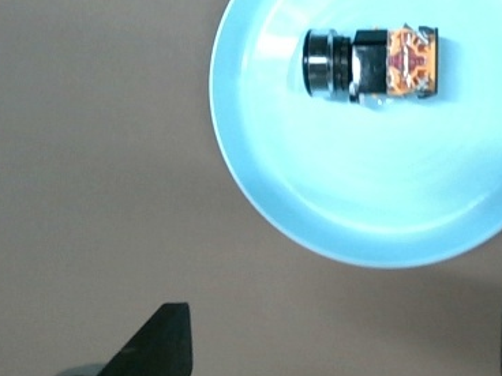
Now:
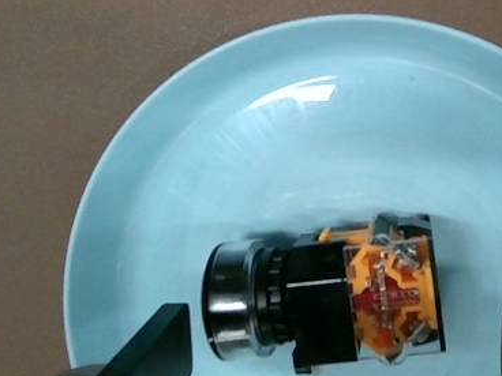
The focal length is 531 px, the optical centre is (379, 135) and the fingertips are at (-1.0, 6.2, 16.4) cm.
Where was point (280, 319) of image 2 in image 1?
[345, 74]
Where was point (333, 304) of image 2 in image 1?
[377, 59]
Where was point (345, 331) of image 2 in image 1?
[381, 76]
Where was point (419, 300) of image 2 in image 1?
[426, 63]
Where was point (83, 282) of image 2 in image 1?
[222, 55]
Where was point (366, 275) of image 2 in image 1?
[398, 45]
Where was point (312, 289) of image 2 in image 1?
[366, 50]
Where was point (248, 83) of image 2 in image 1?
out of view
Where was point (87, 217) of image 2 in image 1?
[229, 17]
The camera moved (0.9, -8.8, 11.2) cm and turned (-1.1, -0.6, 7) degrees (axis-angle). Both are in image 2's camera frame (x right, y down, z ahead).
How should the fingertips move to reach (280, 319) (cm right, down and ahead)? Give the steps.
In image 1: (345, 74)
Lens distortion: small
Without the rotation = (345, 74) rotated by (1.1, 0.6, -7) degrees = (343, 68)
Shift in y = 68 - 319 = -251 px
Pixels from centre = 68 - 135 = -67 px
Depth = (focal length × move down - pixels from centre × move ahead) / shift = (531 × (-8.8) - (-67) × 11.2) / (-251) = (-4672.8 - (-750.4)) / (-251) = -3922.4 / (-251) = 15.6 cm
Right of the camera = (x - centre x) × depth / focal length = (280 - 379) × 15.6 / 531 = -2.9 cm
Down from the camera = (y - centre y) × depth / focal length = (319 - 135) × 15.6 / 531 = 5.4 cm
From the fingertips = (right, down, depth) - fingertips = (-2.9, 5.4, 15.6) - (-1.0, 6.2, 16.4) = (-1.9, -0.8, -0.8) cm
Would the fingertips close on that exact spot? yes
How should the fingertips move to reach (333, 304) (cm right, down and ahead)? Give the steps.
In image 1: (377, 59)
Lens distortion: small
Without the rotation = (377, 59) rotated by (1.1, 0.6, -7) degrees = (373, 49)
Shift in y = 49 - 304 = -255 px
Pixels from centre = 49 - 135 = -86 px
Depth = (focal length × move down - pixels from centre × move ahead) / shift = (531 × (-8.8) - (-86) × 11.2) / (-255) = (-4672.8 - (-963.2)) / (-255) = -3709.6 / (-255) = 14.5 cm
Right of the camera = (x - centre x) × depth / focal length = (333 - 379) × 14.5 / 531 = -1.3 cm
Down from the camera = (y - centre y) × depth / focal length = (304 - 135) × 14.5 / 531 = 4.6 cm
From the fingertips = (right, down, depth) - fingertips = (-1.3, 4.6, 14.5) - (-1.0, 6.2, 16.4) = (-0.3, -1.6, -1.9) cm
Would the fingertips close on that exact spot? maybe
